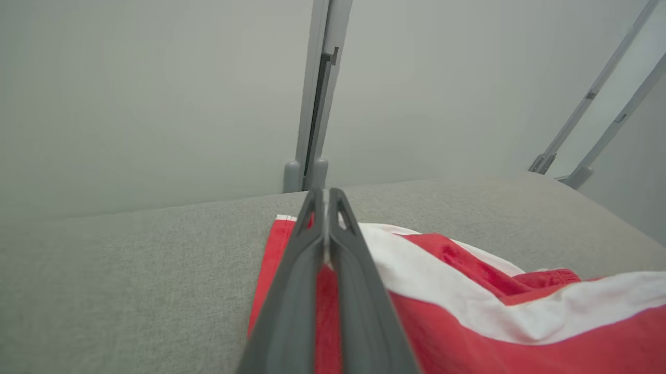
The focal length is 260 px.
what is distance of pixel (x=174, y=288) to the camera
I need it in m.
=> 0.208 m or so.
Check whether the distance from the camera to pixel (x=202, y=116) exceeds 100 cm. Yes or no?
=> No
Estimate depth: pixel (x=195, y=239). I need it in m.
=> 0.255 m, roughly.
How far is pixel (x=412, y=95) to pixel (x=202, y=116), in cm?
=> It's about 48.5 cm.
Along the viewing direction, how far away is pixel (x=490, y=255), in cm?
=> It's roughly 28.8 cm from the lens.
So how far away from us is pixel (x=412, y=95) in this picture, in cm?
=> The depth is 64.2 cm.
